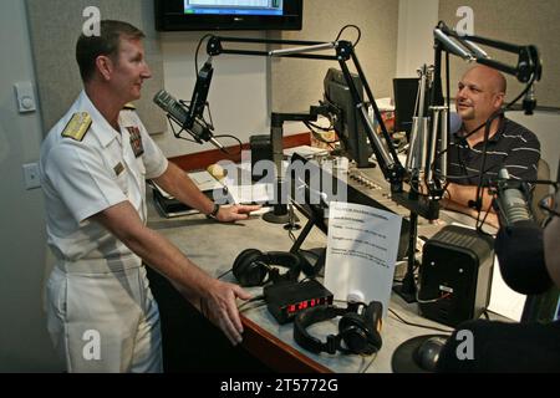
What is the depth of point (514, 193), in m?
1.012
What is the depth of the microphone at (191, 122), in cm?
178.1
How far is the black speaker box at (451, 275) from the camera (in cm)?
118.8
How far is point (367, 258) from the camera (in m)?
1.274
